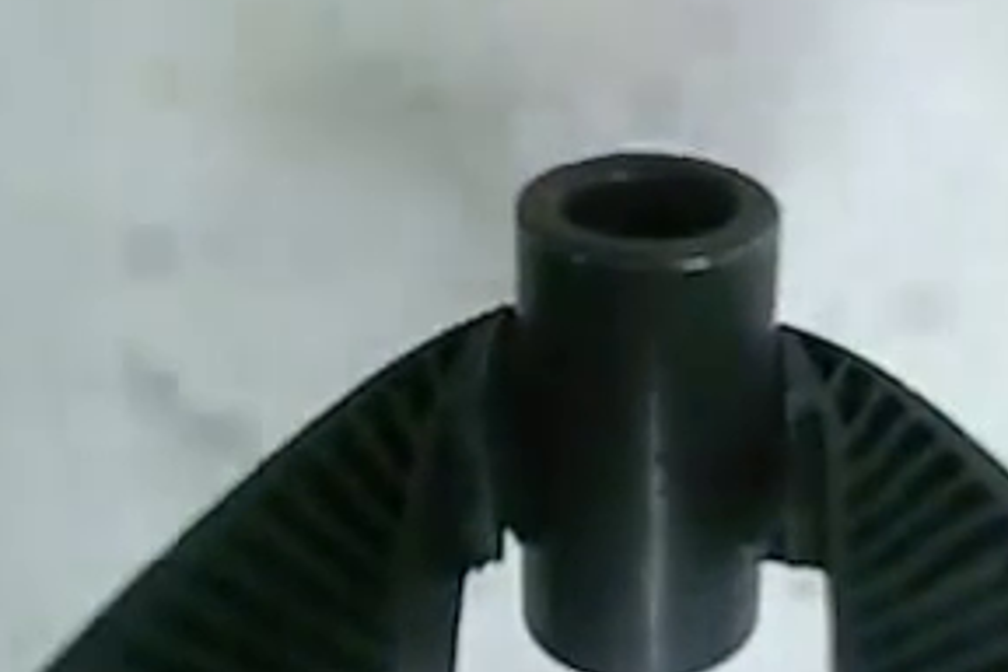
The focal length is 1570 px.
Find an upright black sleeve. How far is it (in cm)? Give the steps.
Pixel: (652, 449)
Edge pixels: (491, 413), (785, 422)
Size in the image = √((785 − 491)² + (422 − 413)²) = 294 px
Physical size ≈ 2.4 cm
Distance from the camera = focal length × physical size ÷ size in the image = 1570 × 2.4 ÷ 294 = 12.8 cm
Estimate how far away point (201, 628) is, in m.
0.097
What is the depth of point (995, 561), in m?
0.104
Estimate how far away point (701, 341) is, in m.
0.119
